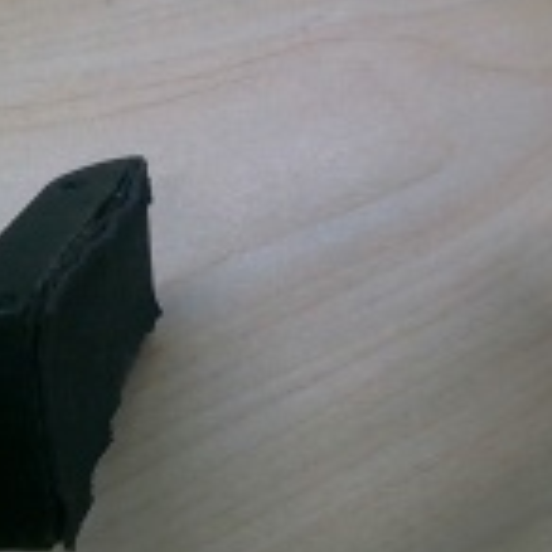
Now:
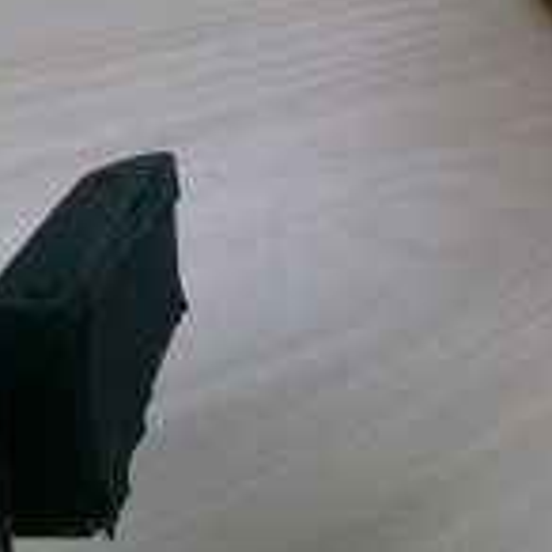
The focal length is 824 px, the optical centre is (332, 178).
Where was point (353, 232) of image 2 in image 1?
[414, 54]
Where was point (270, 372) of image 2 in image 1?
[318, 242]
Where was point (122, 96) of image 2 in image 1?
out of view
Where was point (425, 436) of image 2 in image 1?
[544, 314]
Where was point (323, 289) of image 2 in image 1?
[381, 129]
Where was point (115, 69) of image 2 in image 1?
out of view
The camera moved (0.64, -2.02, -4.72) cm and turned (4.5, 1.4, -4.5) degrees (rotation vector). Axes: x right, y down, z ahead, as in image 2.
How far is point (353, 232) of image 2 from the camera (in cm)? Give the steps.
Match in image 1: (414, 54)
Lens distortion: small
Corrected for the turn = (414, 54) rotated by (-4.5, -1.4, 4.5) degrees = (400, 126)
Shift in y = 126 - 232 = -106 px
Pixels from centre = 126 - 178 = -52 px
Depth = (focal length × move down - pixels from centre × move ahead) / shift = (824 × (-2.02) - (-52) × (-4.72)) / (-106) = (-1664.48 - 245.44) / (-106) = -1909.92 / (-106) = 18.0 cm
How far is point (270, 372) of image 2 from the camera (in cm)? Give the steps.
Match in image 1: (318, 242)
Lens distortion: small
Corrected for the turn = (318, 242) rotated by (-4.5, -1.4, 4.5) degrees = (290, 306)
Shift in y = 306 - 372 = -66 px
Pixels from centre = 306 - 178 = 128 px
Depth = (focal length × move down - pixels from centre × move ahead) / shift = (824 × (-2.02) - 128 × (-4.72)) / (-66) = (-1664.48 - (-604.16)) / (-66) = -1060.32 / (-66) = 16.1 cm
